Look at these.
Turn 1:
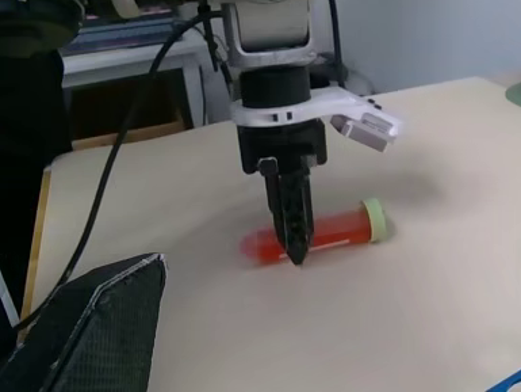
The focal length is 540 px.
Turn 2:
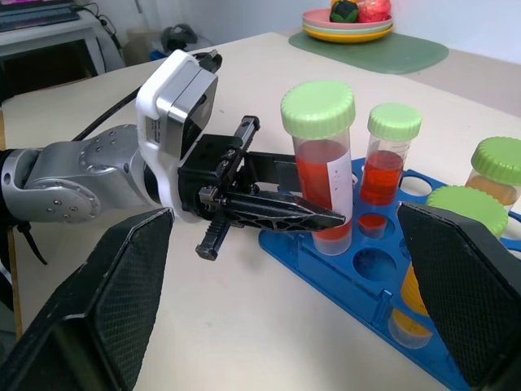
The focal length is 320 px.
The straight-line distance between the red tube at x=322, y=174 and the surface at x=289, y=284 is 0.12 metres.
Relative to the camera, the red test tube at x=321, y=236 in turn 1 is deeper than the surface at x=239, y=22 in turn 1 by 0.07 metres.
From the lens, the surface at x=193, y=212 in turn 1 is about 0.50 metres away.
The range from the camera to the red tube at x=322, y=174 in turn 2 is 0.18 metres.
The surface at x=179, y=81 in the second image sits 0.17 metres from the camera.
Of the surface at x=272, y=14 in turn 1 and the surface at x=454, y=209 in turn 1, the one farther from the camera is the surface at x=454, y=209 in turn 1.
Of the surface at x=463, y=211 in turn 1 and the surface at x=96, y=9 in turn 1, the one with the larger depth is the surface at x=463, y=211 in turn 1.
